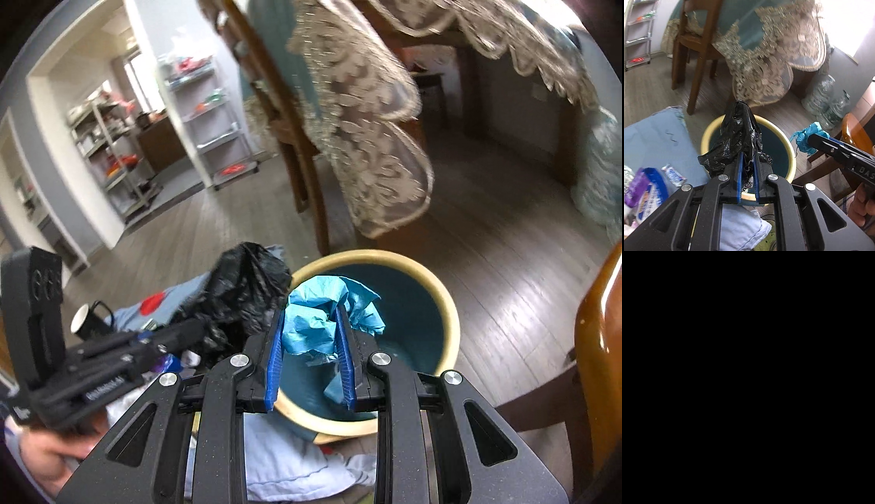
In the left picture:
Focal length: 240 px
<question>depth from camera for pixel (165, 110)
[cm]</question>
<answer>Around 280.7 centimetres</answer>
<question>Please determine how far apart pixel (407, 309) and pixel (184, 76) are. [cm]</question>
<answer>Around 163.2 centimetres</answer>
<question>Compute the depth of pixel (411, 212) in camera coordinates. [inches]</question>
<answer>Around 11.2 inches</answer>
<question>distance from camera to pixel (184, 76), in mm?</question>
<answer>Around 992 millimetres</answer>
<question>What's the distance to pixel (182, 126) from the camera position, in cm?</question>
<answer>Around 130.6 centimetres</answer>
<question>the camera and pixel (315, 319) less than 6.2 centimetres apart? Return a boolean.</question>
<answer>False</answer>
